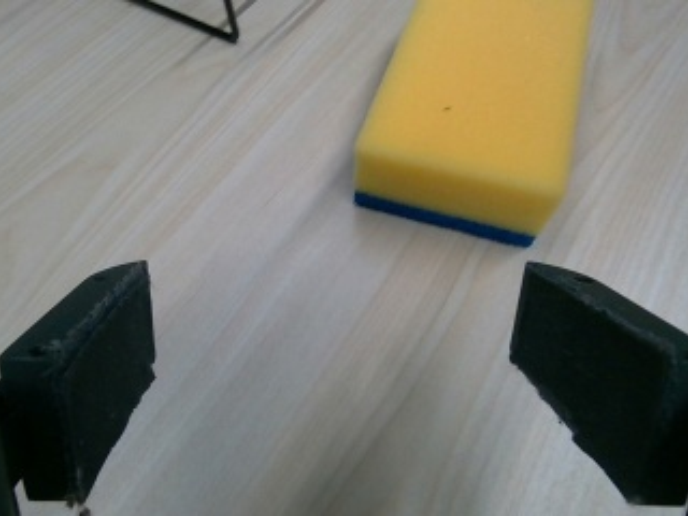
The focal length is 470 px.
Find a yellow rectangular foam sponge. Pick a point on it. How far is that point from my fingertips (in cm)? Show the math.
Where the fingertips would meet: at (332, 289), depth ≈ 11.4 cm
Yellow rectangular foam sponge: at (465, 145), depth ≈ 15.7 cm
Ahead = object depth − fingertip depth = 15.7 − 11.4 = 4.3 cm
Right of the fingertips ≈ 4.9 cm
Down from the fingertips ≈ -4.6 cm
Total distance = √(ahead² + right² + down²) = √(4.3² + 4.9² + (-4.6)²) = 8.0 cm
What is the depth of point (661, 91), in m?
0.206
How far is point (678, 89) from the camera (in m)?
0.206
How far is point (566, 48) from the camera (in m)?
0.175
